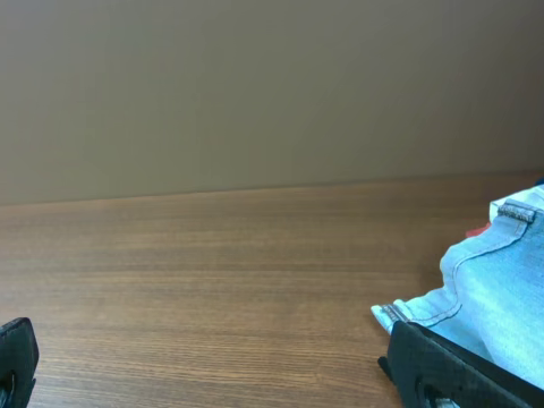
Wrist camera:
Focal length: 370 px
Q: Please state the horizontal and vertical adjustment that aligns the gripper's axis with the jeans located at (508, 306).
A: It's 21.2 cm to the right and 11.1 cm down.
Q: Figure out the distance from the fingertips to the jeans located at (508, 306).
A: 27.9 cm in a straight line.
